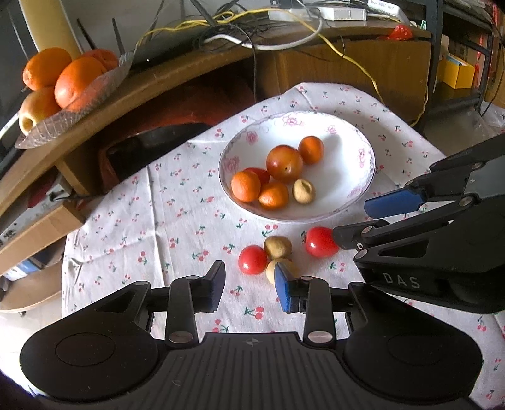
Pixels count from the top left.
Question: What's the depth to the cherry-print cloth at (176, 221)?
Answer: ~0.277 metres

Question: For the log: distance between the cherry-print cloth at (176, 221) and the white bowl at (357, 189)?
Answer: ~0.208 metres

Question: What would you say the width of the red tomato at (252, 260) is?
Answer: ~0.027 metres

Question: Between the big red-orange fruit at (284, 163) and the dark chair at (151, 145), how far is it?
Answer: ~0.291 metres

